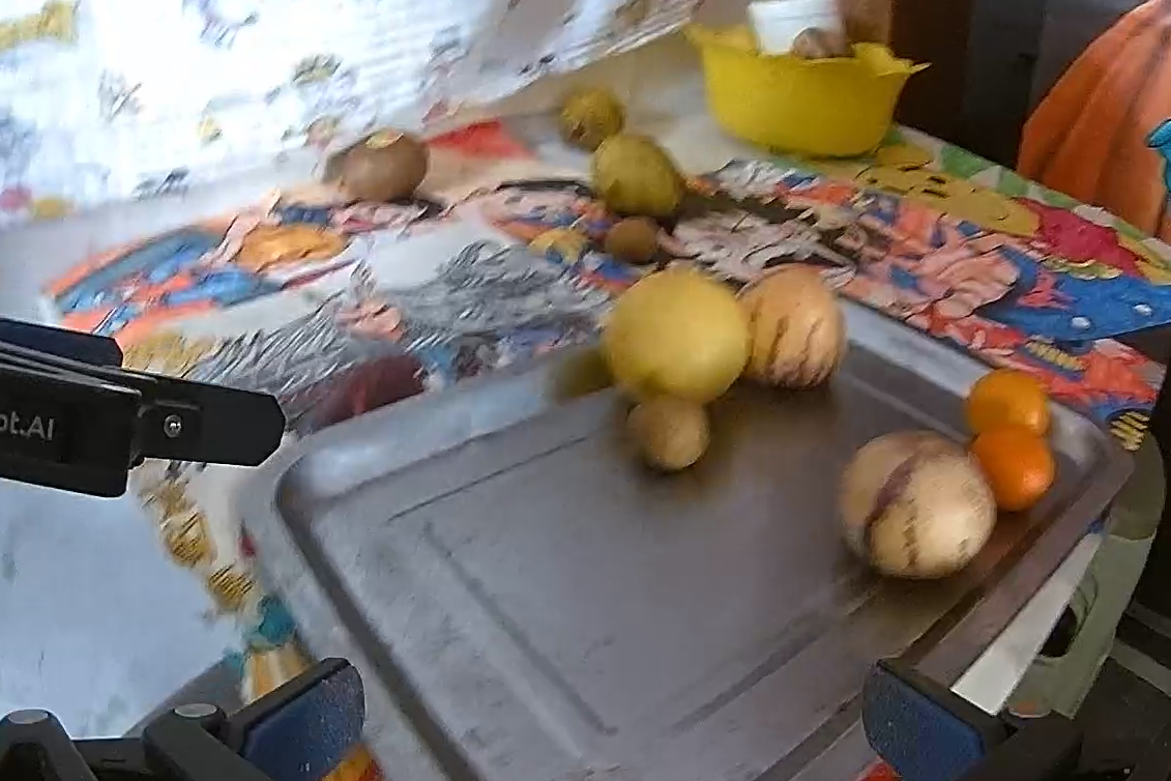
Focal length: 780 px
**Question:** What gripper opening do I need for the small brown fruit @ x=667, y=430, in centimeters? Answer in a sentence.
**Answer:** A grasp on the small brown fruit @ x=667, y=430 requires a jaw opening of about 3.1 cm.

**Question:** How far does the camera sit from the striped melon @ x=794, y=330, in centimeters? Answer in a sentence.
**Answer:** Looking through the camera, the striped melon @ x=794, y=330 is about 30.4 cm away.

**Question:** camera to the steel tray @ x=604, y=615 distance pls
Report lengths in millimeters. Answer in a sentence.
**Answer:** Relative to the camera, the steel tray @ x=604, y=615 sits at a depth of 224 mm.

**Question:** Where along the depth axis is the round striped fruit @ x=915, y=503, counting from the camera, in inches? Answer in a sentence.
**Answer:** Along the camera's viewing axis, the round striped fruit @ x=915, y=503 is 8.5 in out.

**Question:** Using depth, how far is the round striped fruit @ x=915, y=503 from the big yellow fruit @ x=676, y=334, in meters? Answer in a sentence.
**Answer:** The round striped fruit @ x=915, y=503 and the big yellow fruit @ x=676, y=334 sit about 0.110 m from each other.

